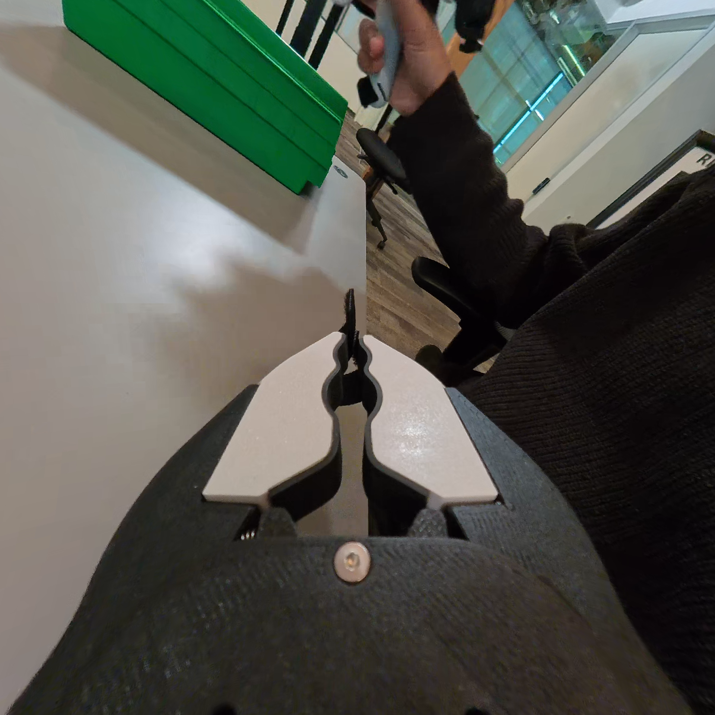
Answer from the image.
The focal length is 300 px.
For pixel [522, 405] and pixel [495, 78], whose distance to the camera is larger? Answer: Pixel [495, 78]
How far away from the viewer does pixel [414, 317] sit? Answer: 7.2 ft
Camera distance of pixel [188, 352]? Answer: 0.6 ft
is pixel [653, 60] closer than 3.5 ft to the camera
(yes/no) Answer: No
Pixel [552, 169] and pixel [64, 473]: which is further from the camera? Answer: Pixel [552, 169]
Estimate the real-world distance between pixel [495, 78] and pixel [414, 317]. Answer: 15.4 ft
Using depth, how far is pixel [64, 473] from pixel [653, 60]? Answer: 13.7 ft
